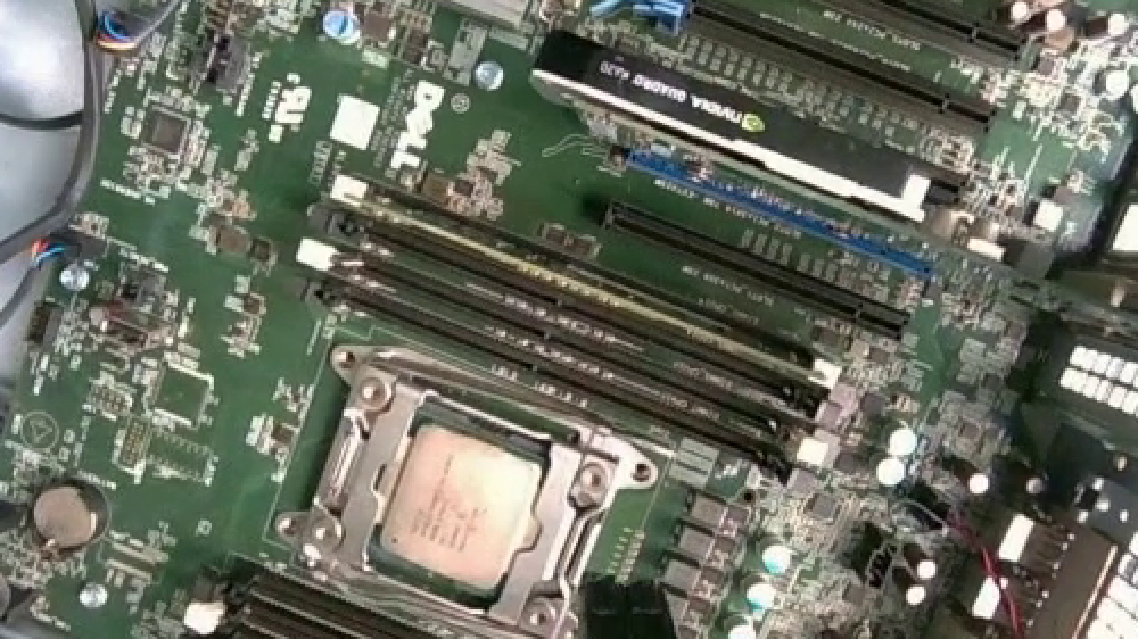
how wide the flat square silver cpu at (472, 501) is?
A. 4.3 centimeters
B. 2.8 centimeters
A
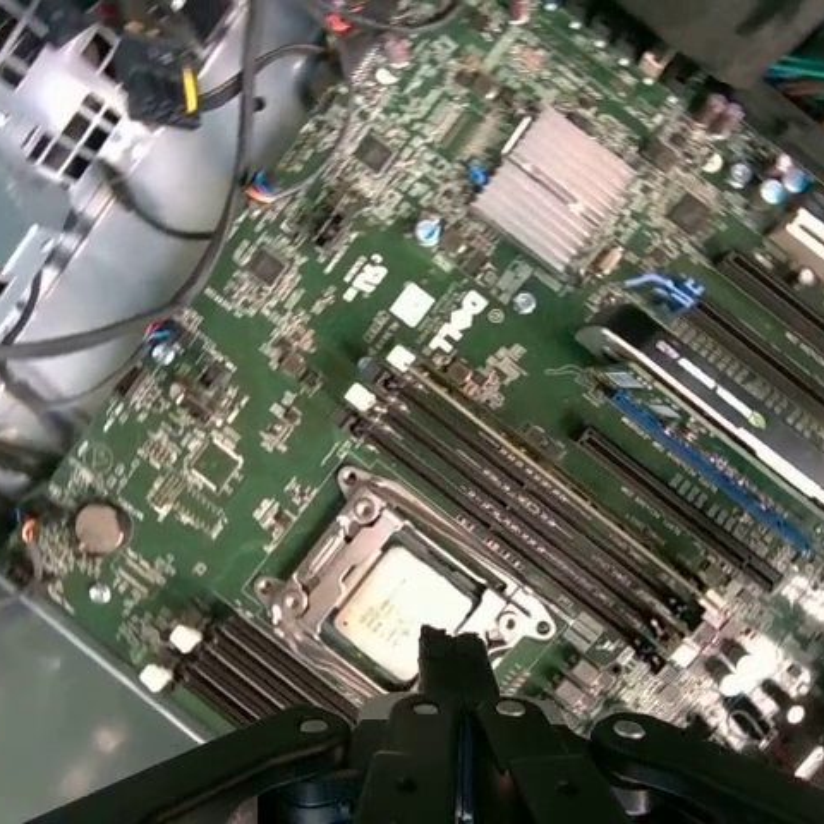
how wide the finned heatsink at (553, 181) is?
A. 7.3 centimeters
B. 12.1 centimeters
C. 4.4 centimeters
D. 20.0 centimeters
C
